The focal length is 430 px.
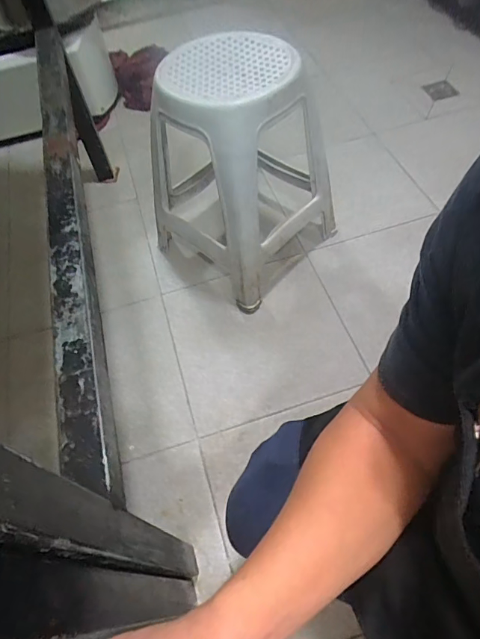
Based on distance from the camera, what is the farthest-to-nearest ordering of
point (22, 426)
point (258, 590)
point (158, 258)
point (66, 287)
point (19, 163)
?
point (19, 163) > point (158, 258) > point (22, 426) > point (66, 287) > point (258, 590)

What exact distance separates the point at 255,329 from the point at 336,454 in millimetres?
658

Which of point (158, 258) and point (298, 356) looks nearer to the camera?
point (298, 356)

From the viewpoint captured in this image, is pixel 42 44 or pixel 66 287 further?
pixel 42 44

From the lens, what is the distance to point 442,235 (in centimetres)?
26.4

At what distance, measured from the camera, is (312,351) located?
0.985 meters

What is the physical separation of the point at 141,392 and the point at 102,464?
524mm

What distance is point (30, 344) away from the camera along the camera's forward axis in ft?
3.494

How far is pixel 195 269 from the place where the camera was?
3.826 feet

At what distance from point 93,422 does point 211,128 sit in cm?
55.3

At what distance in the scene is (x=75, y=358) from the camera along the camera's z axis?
1.670ft

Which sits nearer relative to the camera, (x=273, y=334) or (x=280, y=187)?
(x=273, y=334)

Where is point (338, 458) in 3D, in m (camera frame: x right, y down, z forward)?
(0.085, 0.121, 0.368)

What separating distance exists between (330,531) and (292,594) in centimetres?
5.4

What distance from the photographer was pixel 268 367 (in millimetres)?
961

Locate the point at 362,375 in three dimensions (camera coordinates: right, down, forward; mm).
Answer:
(271, 124, 939)

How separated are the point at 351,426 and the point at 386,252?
812mm

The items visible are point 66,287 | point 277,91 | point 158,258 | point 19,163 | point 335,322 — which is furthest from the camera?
point 19,163

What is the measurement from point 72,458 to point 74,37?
1396 mm

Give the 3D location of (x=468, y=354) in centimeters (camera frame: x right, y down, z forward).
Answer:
(13.3, 2.0, 24.9)

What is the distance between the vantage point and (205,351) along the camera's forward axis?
997 mm

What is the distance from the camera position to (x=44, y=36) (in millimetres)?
936

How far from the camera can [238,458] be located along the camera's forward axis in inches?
34.21
